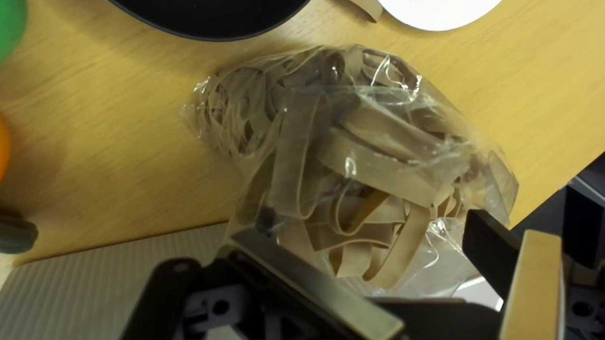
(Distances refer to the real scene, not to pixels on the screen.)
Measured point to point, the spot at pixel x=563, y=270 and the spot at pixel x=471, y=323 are 0.044 m apart.
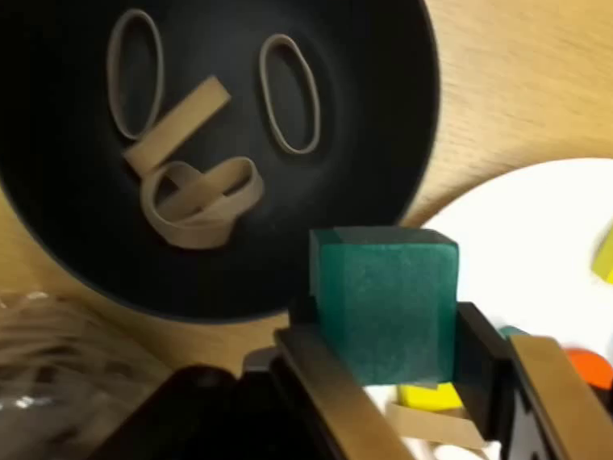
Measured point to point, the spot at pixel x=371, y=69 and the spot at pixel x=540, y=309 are 0.144 m apart.
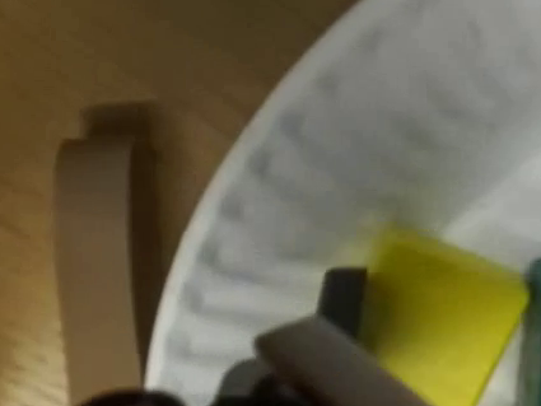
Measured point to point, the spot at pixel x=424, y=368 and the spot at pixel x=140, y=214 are 0.057 m apart.
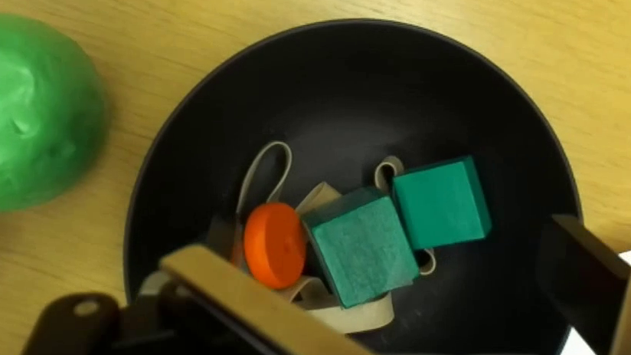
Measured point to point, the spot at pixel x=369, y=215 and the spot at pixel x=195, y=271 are 0.138 m apart.
